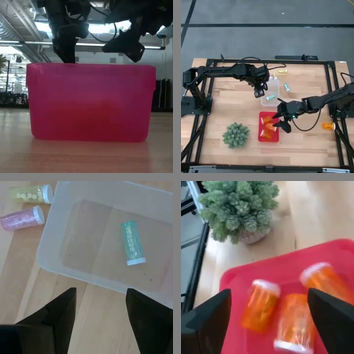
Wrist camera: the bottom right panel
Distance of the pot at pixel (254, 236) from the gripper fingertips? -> About 7.7 in.
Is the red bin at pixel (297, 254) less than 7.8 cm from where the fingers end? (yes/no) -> No
